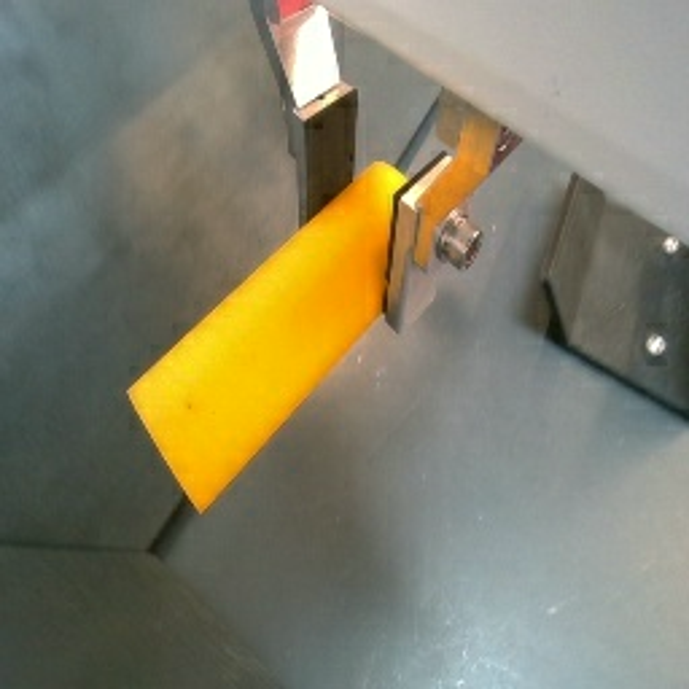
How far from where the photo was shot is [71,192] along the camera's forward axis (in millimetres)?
188

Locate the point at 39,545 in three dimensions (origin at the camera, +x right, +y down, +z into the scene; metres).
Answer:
(-0.122, 0.061, 0.172)

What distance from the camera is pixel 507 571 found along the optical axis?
0.673 feet

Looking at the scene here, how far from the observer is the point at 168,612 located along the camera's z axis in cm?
17.6

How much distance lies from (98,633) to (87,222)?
13.0 centimetres

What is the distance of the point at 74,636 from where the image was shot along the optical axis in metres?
0.147

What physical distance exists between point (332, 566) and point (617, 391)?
0.188m

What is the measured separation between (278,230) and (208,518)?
12.9cm

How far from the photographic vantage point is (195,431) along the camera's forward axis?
0.114 metres

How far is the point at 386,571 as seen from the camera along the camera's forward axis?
0.204 meters

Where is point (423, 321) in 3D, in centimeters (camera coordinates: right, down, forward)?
(5.6, -1.2, 27.1)

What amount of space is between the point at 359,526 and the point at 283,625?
0.050 meters

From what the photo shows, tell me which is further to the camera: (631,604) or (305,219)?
(631,604)

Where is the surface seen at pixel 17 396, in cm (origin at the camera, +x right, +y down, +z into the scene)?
(-13.0, 1.5, 17.0)

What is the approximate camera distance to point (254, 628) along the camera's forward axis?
192 millimetres

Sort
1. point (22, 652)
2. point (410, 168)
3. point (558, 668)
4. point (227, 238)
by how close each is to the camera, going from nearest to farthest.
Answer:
point (22, 652), point (558, 668), point (227, 238), point (410, 168)

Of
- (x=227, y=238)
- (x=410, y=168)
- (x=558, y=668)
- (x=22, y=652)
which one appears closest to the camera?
(x=22, y=652)

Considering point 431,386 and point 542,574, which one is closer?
point 542,574

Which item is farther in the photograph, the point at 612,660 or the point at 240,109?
the point at 240,109

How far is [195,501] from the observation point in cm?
11.7

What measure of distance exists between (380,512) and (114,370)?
13.9 centimetres

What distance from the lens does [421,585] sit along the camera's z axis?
0.202m

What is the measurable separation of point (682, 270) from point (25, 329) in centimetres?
38.6
